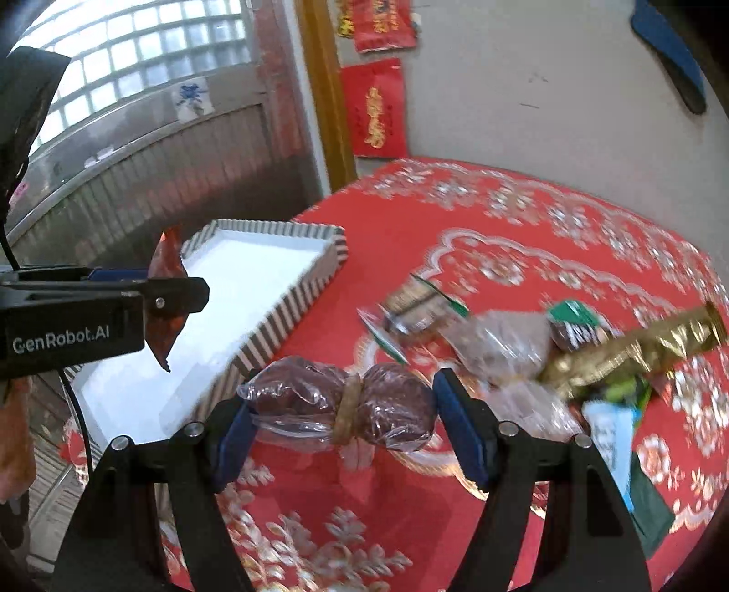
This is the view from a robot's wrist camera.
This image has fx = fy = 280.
Operator: How much distance separates the camera from point (158,164)?
Robot: 0.372 metres.
Operator: what is distance between point (240,152) and point (464,221)
Robot: 0.465 metres.
Operator: Which is the more distant of point (464,221) and point (288,197)?
Robot: Point (288,197).
